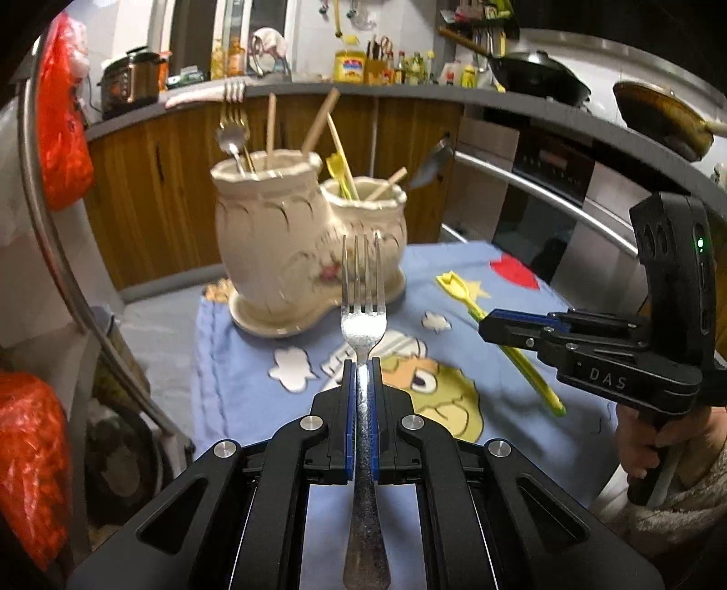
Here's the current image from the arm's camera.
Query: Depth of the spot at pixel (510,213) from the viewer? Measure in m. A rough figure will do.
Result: Depth: 0.57 m.
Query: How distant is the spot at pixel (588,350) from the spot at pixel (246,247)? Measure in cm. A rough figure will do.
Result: The distance is about 22 cm.
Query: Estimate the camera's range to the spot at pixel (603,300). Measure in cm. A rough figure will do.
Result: The camera is 40 cm from the spot at pixel (603,300).
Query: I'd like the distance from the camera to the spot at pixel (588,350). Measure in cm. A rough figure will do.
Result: Maybe 10 cm.
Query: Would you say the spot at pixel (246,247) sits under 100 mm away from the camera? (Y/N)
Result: N
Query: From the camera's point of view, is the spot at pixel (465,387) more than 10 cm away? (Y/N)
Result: Y
